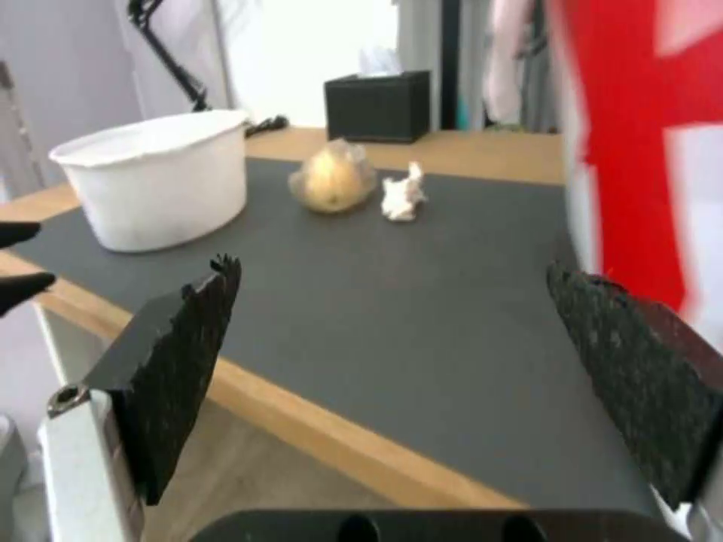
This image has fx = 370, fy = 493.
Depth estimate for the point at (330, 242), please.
39.5 centimeters
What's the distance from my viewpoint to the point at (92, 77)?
109.2 centimeters
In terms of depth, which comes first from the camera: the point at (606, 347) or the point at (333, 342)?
The point at (606, 347)
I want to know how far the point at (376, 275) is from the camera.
34.1 centimeters
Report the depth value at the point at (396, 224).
41.6 centimeters
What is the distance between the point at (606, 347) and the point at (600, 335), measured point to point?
0.3 centimeters
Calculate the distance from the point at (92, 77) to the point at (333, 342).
123.2 centimeters
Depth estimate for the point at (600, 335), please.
9.8 centimeters
